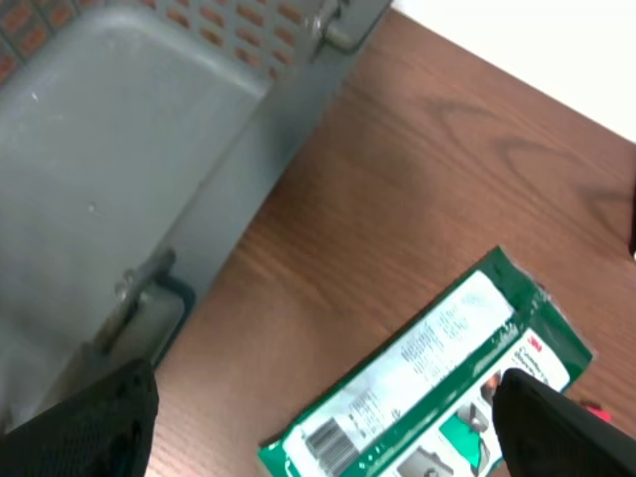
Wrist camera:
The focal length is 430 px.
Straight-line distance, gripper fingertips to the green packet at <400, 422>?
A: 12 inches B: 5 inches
A
